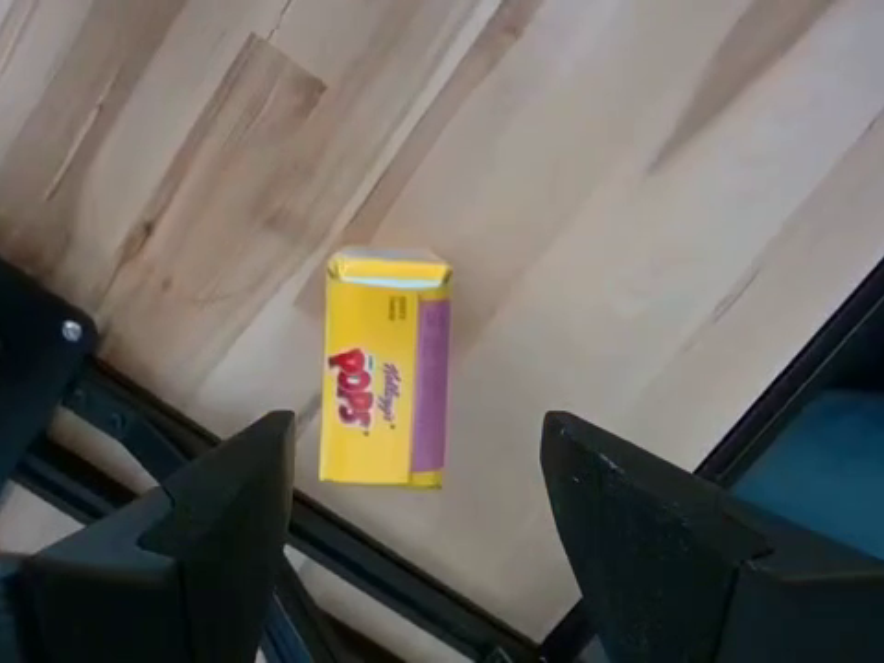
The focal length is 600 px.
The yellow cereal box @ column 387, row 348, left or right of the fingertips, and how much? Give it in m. Left 0.006 m.
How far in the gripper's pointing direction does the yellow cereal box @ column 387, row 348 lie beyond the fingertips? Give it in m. ~0.071 m.
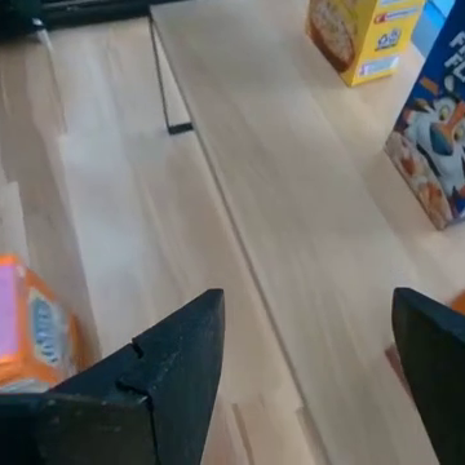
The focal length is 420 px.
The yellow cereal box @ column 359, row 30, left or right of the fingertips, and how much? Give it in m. Right 0.046 m.
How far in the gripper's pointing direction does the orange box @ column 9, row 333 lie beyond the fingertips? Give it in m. ~0.098 m.
